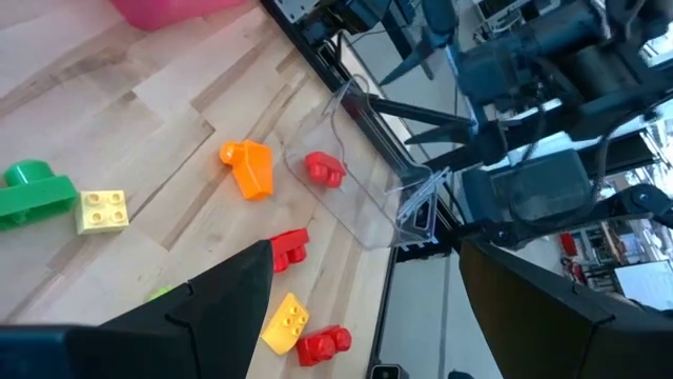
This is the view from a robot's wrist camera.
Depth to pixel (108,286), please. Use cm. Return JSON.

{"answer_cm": 27.9}

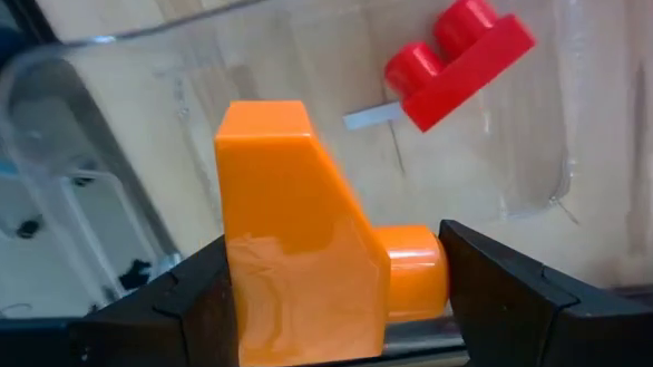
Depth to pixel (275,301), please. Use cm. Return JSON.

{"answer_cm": 8.3}

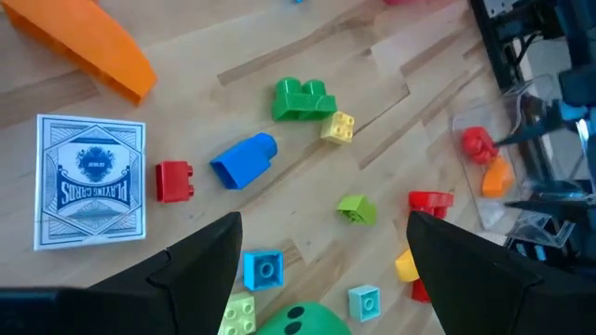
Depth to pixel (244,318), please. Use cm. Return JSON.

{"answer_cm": 26.7}

